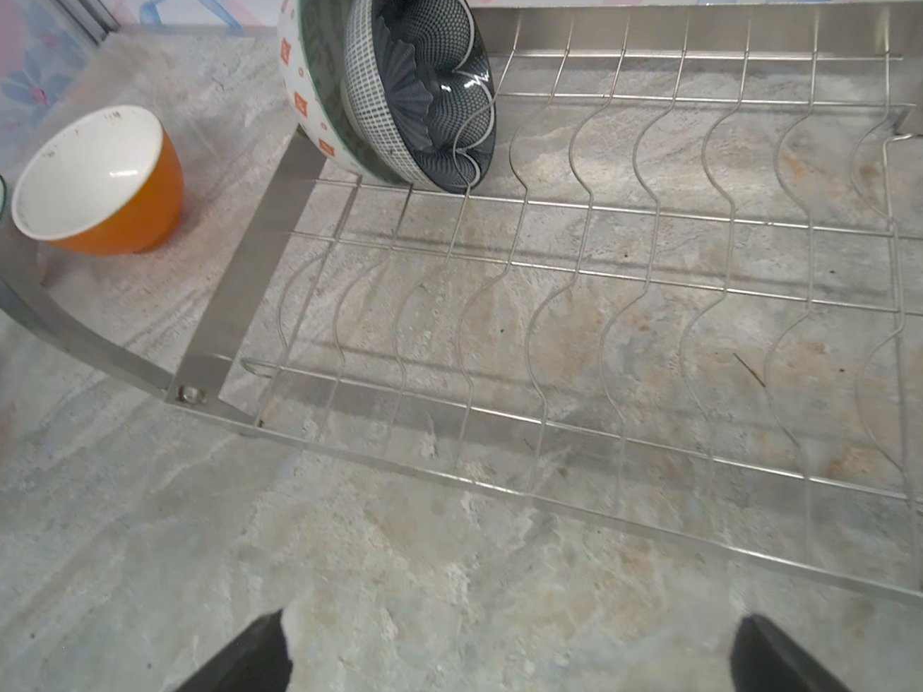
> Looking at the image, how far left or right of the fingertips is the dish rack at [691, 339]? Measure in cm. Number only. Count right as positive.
10.8
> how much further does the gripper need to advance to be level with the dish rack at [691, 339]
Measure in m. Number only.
0.191
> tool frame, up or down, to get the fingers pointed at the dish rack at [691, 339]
down
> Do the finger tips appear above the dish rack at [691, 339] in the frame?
no
